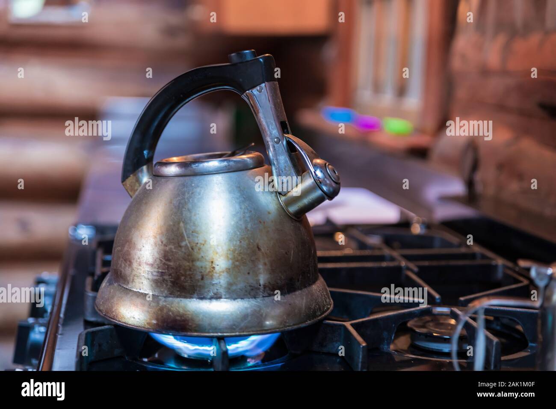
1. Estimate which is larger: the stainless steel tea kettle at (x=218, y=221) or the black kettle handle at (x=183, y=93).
the stainless steel tea kettle
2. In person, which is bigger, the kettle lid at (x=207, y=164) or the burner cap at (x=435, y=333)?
the kettle lid
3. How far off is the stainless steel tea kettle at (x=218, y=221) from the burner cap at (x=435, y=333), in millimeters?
235 millimetres
